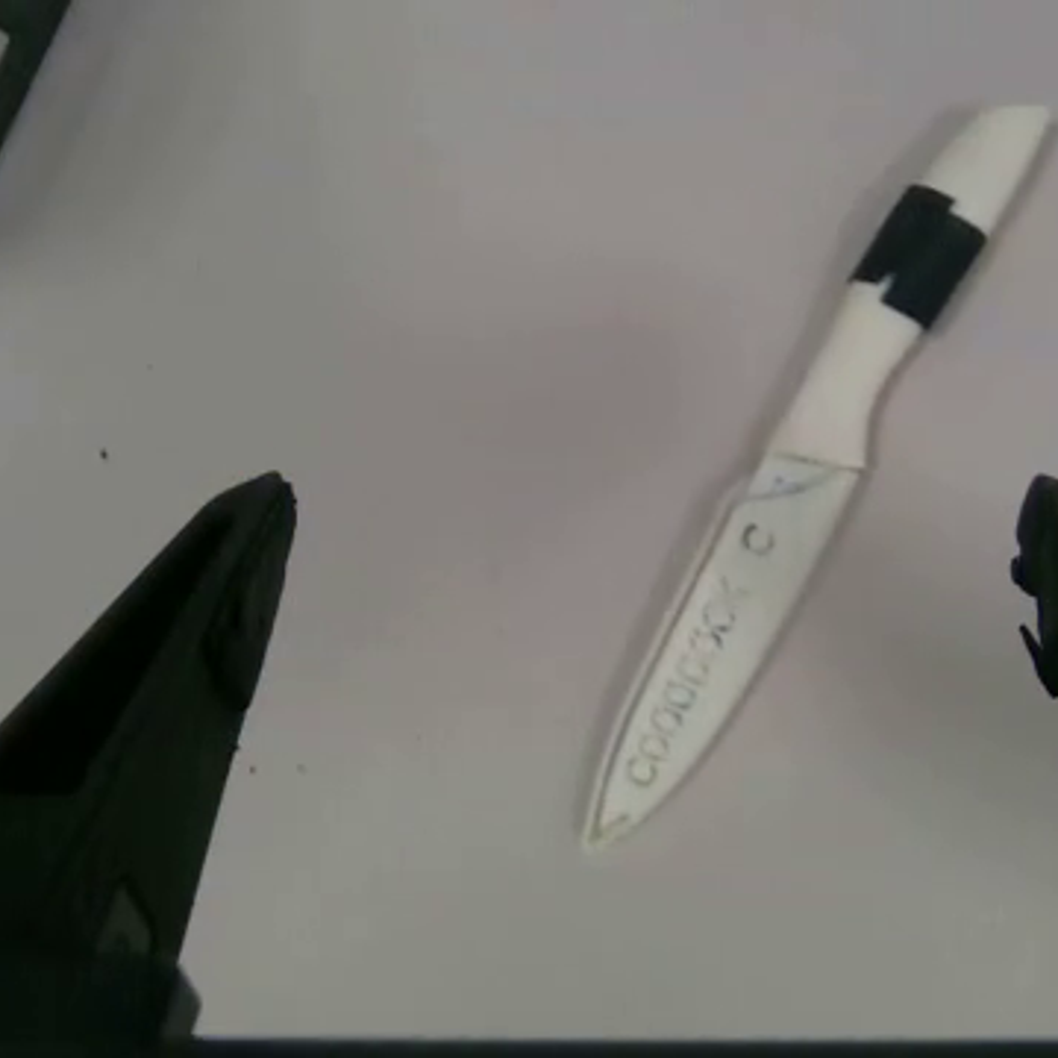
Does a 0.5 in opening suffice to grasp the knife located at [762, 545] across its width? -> no
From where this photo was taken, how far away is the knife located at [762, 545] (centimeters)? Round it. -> That's 23 cm.
